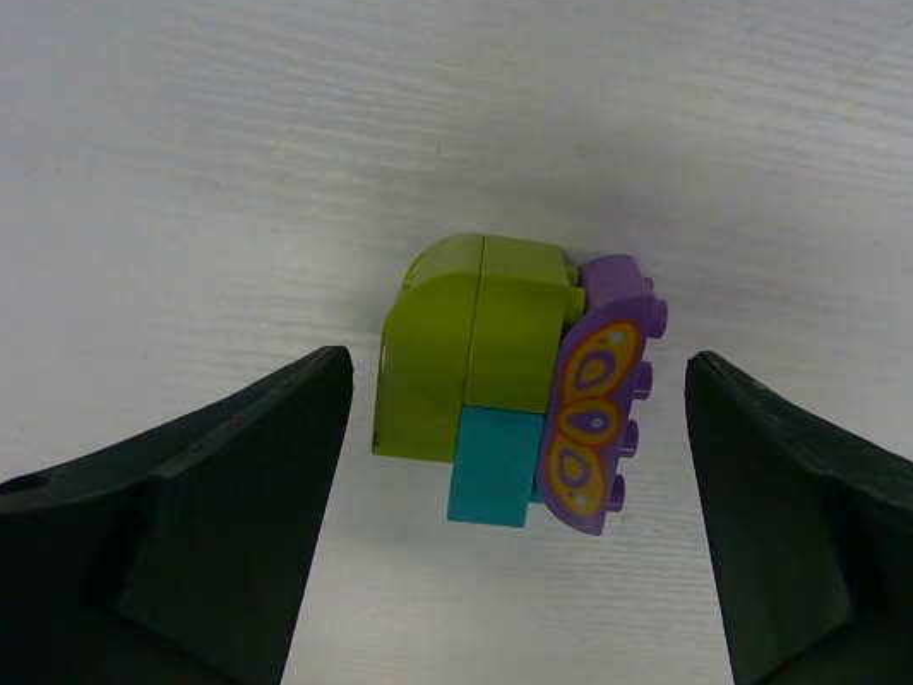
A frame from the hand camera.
<question>Considering only horizontal position, should the purple curved lego seen at <619, 293> be moved right or left to be centred in the frame?</question>
<answer>left</answer>
<question>Does the teal-blue brick seen at <497, 439> have a width smaller than 40mm?</question>
<answer>yes</answer>
<question>Relative to the purple curved lego seen at <619, 293>, where is the teal-blue brick seen at <497, 439> along the camera's left/right, up/down and forward/back axes?</question>
<answer>left 27mm / down 33mm / forward 6mm</answer>
